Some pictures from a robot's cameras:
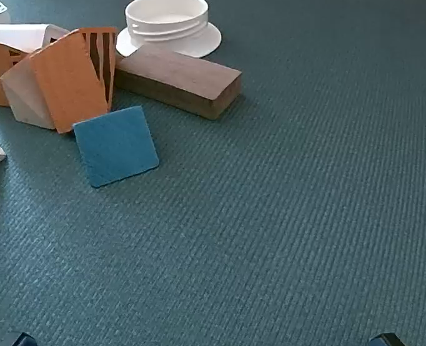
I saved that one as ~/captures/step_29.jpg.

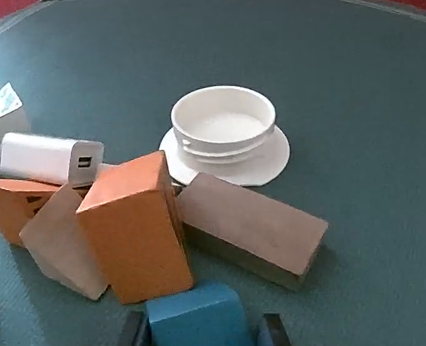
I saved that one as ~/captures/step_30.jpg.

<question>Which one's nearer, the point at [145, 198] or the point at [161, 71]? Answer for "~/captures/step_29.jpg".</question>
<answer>point at [145, 198]</answer>
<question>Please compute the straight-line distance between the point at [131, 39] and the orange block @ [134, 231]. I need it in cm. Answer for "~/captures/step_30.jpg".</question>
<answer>24.9</answer>
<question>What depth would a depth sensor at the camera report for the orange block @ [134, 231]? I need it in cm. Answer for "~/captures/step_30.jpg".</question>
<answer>12.7</answer>
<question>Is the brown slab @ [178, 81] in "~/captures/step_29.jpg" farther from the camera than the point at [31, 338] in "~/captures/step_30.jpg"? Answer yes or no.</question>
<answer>Yes</answer>
